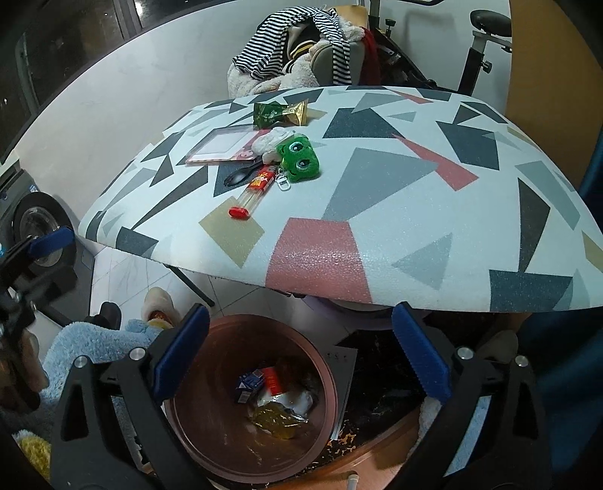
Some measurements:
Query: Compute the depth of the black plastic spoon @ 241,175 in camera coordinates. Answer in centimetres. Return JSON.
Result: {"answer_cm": 28.5}
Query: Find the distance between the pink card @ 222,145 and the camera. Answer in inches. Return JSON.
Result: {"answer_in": 14.0}
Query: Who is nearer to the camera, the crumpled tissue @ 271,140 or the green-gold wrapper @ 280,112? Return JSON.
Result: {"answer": "crumpled tissue"}
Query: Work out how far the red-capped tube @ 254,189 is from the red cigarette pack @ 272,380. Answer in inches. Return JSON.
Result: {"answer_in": 13.9}
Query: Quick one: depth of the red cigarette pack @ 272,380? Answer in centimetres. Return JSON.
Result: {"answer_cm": 38.7}
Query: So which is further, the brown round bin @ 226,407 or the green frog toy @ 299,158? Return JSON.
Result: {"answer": "brown round bin"}
